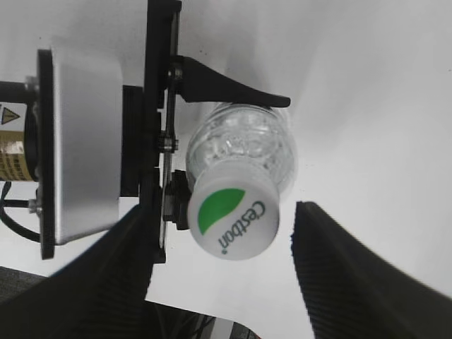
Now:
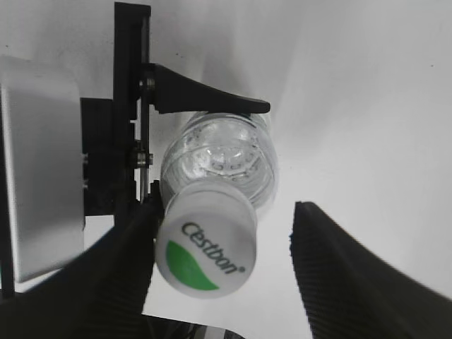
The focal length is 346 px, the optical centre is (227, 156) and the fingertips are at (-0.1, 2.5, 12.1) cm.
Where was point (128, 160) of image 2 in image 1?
[155, 144]
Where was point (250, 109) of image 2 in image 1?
[270, 103]
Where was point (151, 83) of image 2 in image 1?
[179, 73]
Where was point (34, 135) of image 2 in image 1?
[82, 107]
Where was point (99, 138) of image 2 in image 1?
[131, 122]
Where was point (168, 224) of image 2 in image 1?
[200, 193]
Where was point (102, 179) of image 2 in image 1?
[132, 160]
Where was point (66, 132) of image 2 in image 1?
[110, 107]
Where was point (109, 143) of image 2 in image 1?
[139, 127]
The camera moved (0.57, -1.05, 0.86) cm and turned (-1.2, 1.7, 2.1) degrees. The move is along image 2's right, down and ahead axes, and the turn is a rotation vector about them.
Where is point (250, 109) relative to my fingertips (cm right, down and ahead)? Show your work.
Match in image 1: (270, 103)
Lens distortion: small
Without the rotation = (270, 103) rotated by (1.2, -1.7, -2.1) degrees = (258, 94)
Disparity in y = 94 - 109 = -15 px
Pixels from centre = 94 - 156 = -62 px
Depth = (focal length · move down - pixels from centre · move ahead) / disparity = (346 · (-1.05) - (-62) · 0.86) / (-15) = (-363.3 - (-53.32)) / (-15) = -309.98 / (-15) = 20.7 cm
Right of the camera = (x - centre x) · depth / focal length = (250 - 227) · 20.7 / 346 = 1.4 cm
Down from the camera = (y - centre y) · depth / focal length = (109 - 156) · 20.7 / 346 = -2.8 cm
From the fingertips = (right, down, depth) - fingertips = (1.4, -2.8, 20.7) - (-0.1, 2.5, 12.1) = (1.5, -5.3, 8.6) cm
Would the fingertips close on that exact spot? no
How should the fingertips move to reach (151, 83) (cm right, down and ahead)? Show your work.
Match in image 1: (179, 73)
Lens distortion: small
Without the rotation = (179, 73) rotated by (1.2, -1.7, -2.1) degrees = (165, 67)
Disparity in y = 67 - 83 = -16 px
Pixels from centre = 67 - 156 = -89 px
Depth = (focal length · move down - pixels from centre · move ahead) / disparity = (346 · (-1.05) - (-89) · 0.86) / (-16) = (-363.3 - (-76.54)) / (-16) = -286.76 / (-16) = 17.9 cm
Right of the camera = (x - centre x) · depth / focal length = (151 - 227) · 17.9 / 346 = -3.9 cm
Down from the camera = (y - centre y) · depth / focal length = (83 - 156) · 17.9 / 346 = -3.8 cm
From the fingertips = (right, down, depth) - fingertips = (-3.9, -3.8, 17.9) - (-0.1, 2.5, 12.1) = (-3.8, -6.3, 5.8) cm
Would the fingertips close on that exact spot? no
